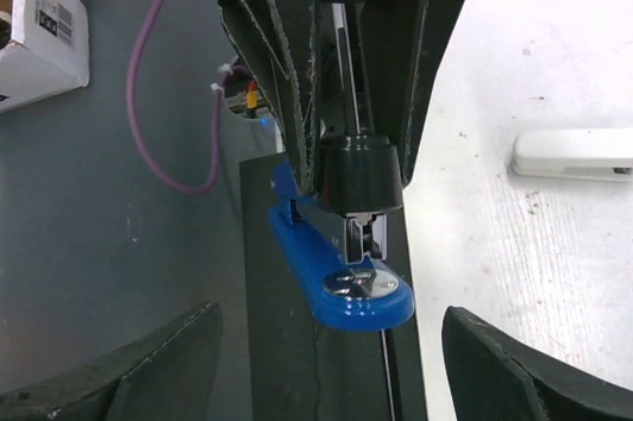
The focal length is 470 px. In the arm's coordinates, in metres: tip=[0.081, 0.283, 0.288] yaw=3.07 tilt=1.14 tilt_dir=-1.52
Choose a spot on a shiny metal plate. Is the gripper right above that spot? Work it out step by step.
Shiny metal plate: at (365, 287)
Where the gripper would land: (338, 319)
Gap right in the image ≈ 0.009 m
Gap up in the image ≈ 0.011 m
Image right, in the arm's axes = (cos(yaw), sin(yaw)) = (cos(3.07), sin(3.07)) = (-0.997, 0.072)
Image up, in the arm's axes = (-sin(yaw), cos(yaw)) = (-0.072, -0.997)
Move = gap right * image right + gap up * image up = 0.009 * (-0.997, 0.072) + 0.011 * (-0.072, -0.997) = (-0.010, -0.010) m
Target = tip + move = (0.081, 0.283) + (-0.010, -0.010) = (0.071, 0.273) m
Length of the move = sqrt((-0.010)^2 + (-0.010)^2) = 0.014 m
Lined up (within 0.02 m)? 0.014 < 0.02, so yes
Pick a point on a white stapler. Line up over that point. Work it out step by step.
White stapler: at (581, 151)
Where the gripper would land: (338, 319)
Gap right in the image ≈ 0.142 m
Gap up in the image ≈ 0.160 m
Image right, in the arm's axes = (cos(yaw), sin(yaw)) = (cos(3.07), sin(3.07)) = (-0.997, 0.072)
Image up, in the arm's axes = (-sin(yaw), cos(yaw)) = (-0.072, -0.997)
Move = gap right * image right + gap up * image up = 0.142 * (-0.997, 0.072) + 0.160 * (-0.072, -0.997) = (-0.153, -0.149) m
Target = tip + move = (0.081, 0.283) + (-0.153, -0.149) = (-0.072, 0.134) m
Length of the move = sqrt((-0.153)^2 + (-0.149)^2) = 0.214 m
Lined up before moving (within 0.02 m)? 0.214 >= 0.02, so no
